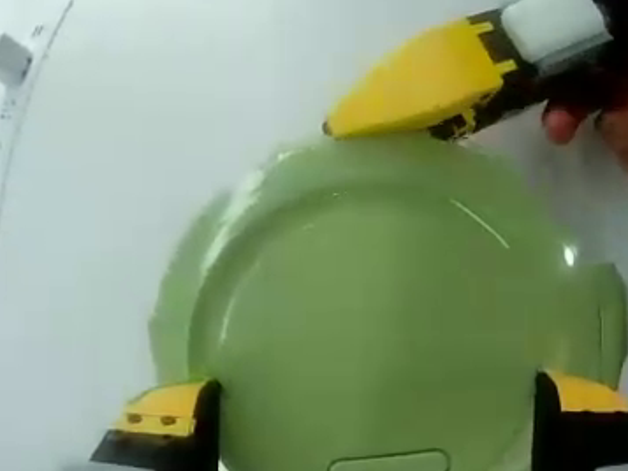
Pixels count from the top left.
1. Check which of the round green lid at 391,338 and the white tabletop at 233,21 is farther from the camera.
The white tabletop.
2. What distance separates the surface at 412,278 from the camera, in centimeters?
About 11.5cm.
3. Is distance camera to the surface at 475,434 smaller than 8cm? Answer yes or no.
No.
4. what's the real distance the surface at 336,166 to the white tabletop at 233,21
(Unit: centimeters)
About 16.9cm.
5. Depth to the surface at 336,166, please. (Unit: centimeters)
About 11.8cm.
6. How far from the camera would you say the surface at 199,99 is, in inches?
About 8.4in.
